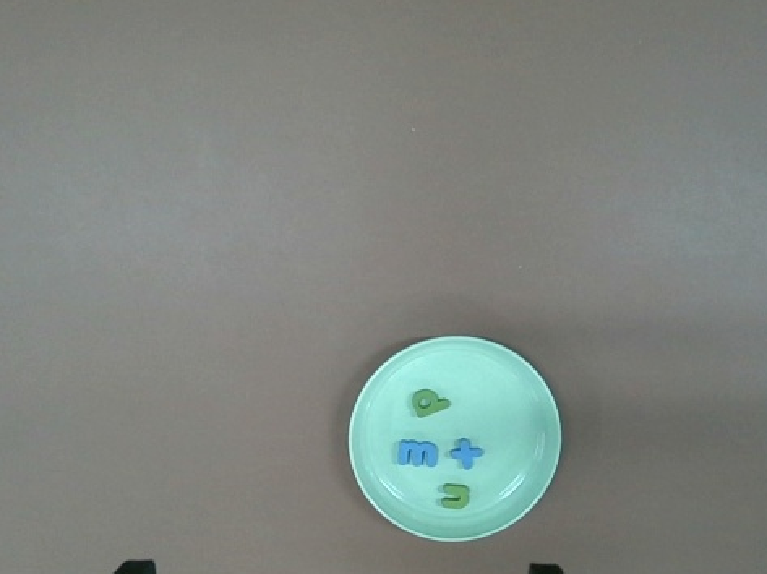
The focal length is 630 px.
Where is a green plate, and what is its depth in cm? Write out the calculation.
Pixel: (453, 435)
Opposite edges: (381, 512), (529, 364)
Apparent size = sqrt((529 - 381)^2 + (512 - 364)^2) = 209 px
Real size ≈ 19.9 cm
Distance = focal length * real size / apparent size = 630 * 19.9 / 209 = 60.0 cm
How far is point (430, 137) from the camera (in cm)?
57.6
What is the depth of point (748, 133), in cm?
57.8
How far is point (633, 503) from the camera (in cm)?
63.2
